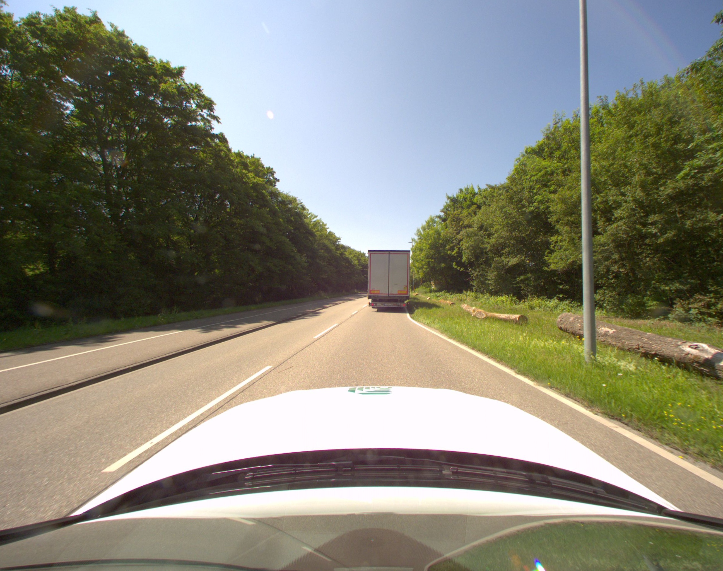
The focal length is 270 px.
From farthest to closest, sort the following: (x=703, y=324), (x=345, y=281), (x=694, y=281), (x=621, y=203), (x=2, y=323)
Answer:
1. (x=345, y=281)
2. (x=2, y=323)
3. (x=621, y=203)
4. (x=694, y=281)
5. (x=703, y=324)

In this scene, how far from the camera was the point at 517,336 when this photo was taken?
6.22m

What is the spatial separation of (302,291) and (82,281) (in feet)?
93.6

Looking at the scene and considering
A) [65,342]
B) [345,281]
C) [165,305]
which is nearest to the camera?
[65,342]

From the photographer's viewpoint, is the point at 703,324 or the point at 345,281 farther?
the point at 345,281

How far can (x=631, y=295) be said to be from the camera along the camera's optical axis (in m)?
11.5

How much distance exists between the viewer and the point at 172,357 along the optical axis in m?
6.98

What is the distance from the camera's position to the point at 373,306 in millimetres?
16391

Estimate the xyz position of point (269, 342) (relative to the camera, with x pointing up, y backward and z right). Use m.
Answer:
(-1.74, -8.14, -2.92)

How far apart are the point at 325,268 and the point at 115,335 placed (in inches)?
1318

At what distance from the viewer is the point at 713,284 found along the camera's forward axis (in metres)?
8.36

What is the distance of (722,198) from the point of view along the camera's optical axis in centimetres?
938

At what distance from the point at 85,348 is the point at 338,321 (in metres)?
8.11

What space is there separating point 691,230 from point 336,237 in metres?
49.8

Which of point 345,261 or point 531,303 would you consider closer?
point 531,303

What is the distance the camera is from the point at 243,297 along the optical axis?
2690 cm

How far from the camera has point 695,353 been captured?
161 inches

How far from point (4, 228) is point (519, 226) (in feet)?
90.4

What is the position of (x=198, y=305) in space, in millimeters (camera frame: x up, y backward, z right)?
(-1592, -20260, -12568)

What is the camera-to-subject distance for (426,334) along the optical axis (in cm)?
853

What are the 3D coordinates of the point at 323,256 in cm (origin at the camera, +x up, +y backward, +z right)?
(479, -4866, -766)

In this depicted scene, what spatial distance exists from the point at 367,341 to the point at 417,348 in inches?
60.2
